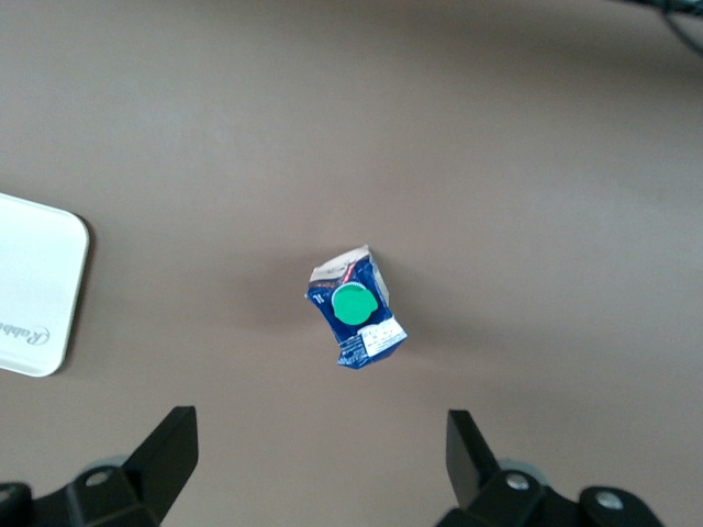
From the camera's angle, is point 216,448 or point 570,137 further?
point 216,448

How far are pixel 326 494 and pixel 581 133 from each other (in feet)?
1.872

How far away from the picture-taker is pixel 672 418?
21.83 inches

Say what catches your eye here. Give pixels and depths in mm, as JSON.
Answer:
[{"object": "milk", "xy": [356, 311], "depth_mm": 345}]

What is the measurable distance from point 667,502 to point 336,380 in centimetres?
47.4

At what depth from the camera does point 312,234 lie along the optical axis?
21.00 inches

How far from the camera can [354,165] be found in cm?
52.4

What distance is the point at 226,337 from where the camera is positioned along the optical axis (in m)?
0.549

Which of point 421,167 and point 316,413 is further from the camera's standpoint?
point 316,413

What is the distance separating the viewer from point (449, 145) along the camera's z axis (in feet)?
1.706

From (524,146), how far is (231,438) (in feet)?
1.746

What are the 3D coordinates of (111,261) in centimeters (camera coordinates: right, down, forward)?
(-31.0, -0.4, 53.9)

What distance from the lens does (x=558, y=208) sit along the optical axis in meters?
0.527

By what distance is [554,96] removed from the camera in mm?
512

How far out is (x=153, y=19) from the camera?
508 mm

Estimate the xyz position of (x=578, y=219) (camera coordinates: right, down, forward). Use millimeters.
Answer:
(280, -58, 528)

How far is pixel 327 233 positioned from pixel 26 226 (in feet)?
1.242
